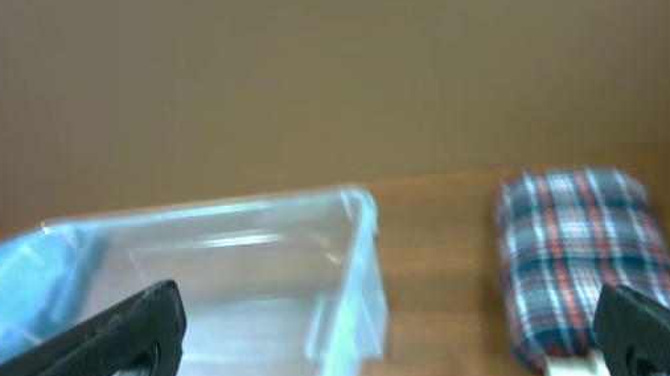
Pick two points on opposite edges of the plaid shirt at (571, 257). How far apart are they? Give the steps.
Actual size ≈ 16.0 cm
Edge pixels: (501, 283), (656, 227)
Apparent size = sqrt((656 - 501)^2 + (283 - 227)^2) = 165 px
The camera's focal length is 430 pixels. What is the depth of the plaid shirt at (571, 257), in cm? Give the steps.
Depth = focal length * actual size / apparent size = 430 * 16.0 / 165 = 41.7 cm
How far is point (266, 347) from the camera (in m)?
0.431
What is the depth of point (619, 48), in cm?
49.2
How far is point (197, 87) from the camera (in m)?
0.577
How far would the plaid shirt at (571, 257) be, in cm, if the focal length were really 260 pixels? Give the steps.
Depth = focal length * actual size / apparent size = 260 * 16.0 / 165 = 25.2 cm
